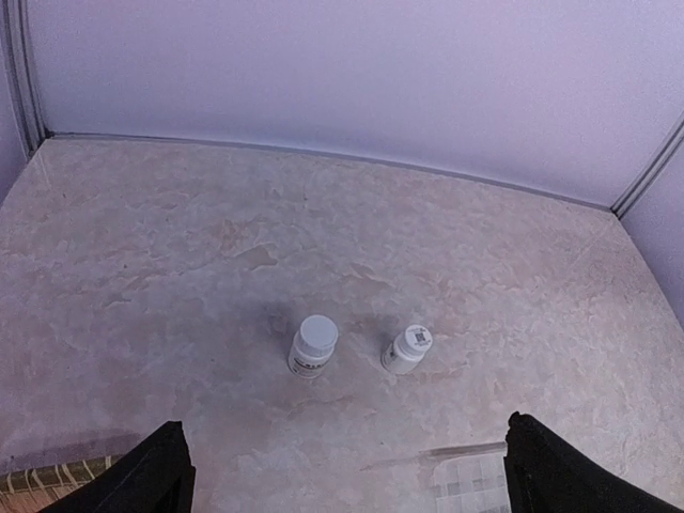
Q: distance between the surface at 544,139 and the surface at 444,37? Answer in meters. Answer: 0.285 metres
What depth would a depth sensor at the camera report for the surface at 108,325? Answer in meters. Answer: 0.288 metres
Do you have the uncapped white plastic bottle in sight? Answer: no
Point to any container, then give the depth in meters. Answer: 469,486, 0.277 metres
